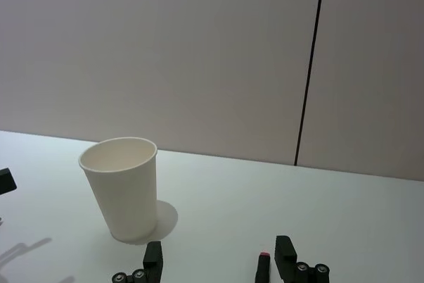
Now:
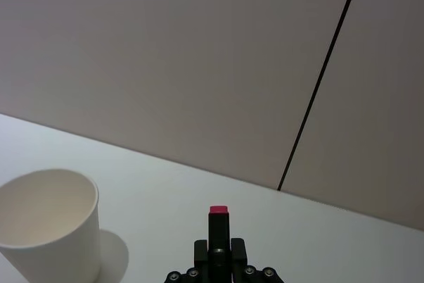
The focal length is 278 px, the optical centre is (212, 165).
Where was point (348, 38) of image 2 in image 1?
[324, 27]
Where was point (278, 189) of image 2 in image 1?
[295, 165]
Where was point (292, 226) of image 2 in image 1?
[310, 187]
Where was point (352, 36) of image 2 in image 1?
[327, 26]
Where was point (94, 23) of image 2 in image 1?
[138, 51]
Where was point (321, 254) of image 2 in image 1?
[337, 203]
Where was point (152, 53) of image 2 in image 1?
[181, 66]
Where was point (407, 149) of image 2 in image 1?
[391, 106]
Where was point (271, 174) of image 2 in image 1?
[285, 151]
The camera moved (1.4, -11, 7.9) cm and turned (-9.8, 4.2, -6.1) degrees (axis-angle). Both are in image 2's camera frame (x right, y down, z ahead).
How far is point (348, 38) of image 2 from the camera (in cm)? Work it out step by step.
Same point in image 1: (324, 27)
Lens distortion: small
Without the rotation = (324, 27) rotated by (9.8, -4.2, 6.1) degrees = (329, -20)
Parallax in y = -20 − 38 = -58 px
Pixels from centre = -20 − 165 = -185 px
Depth = (focal length × move down − pixels from centre × move ahead) / parallax = (278 × (-11) − (-185) × 7.9) / (-58) = (-3058 − (-1461.5)) / (-58) = -1596.5 / (-58) = 27.5 cm
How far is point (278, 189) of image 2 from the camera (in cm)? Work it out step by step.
Same point in image 1: (295, 165)
Lens distortion: small
Without the rotation = (295, 165) rotated by (9.8, -4.2, 6.1) degrees = (276, 125)
Parallax in y = 125 − 189 = -64 px
Pixels from centre = 125 − 165 = -40 px
Depth = (focal length × move down − pixels from centre × move ahead) / parallax = (278 × (-11) − (-40) × 7.9) / (-64) = (-3058 − (-316)) / (-64) = -2742 / (-64) = 42.8 cm
